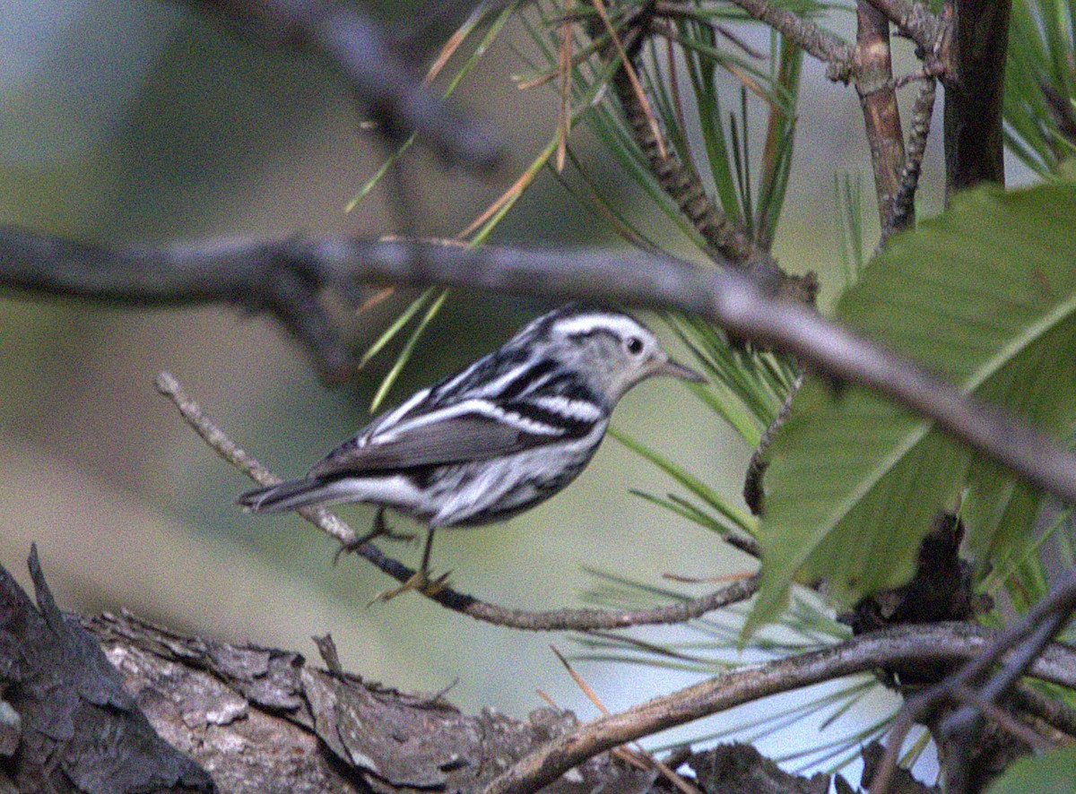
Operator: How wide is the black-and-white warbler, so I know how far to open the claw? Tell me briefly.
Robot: The breadth of the black-and-white warbler is about 3.9 cm.
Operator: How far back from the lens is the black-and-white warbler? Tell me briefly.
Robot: The scene depth at the black-and-white warbler is 46.9 cm.
